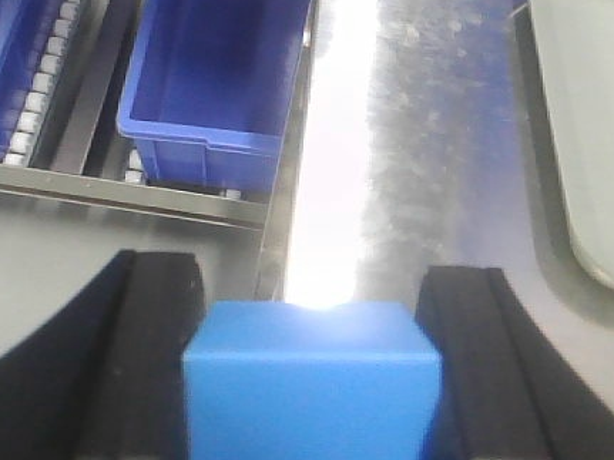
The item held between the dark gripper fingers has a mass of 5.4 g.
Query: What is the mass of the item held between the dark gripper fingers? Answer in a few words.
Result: 5.4 g
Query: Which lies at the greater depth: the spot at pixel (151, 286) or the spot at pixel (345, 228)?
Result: The spot at pixel (345, 228) is the more distant one.
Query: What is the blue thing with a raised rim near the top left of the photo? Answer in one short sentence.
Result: It is a blue bin or tray.
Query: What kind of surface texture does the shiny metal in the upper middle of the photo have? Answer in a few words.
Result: Mottled, speckled grey
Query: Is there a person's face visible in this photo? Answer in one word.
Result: No
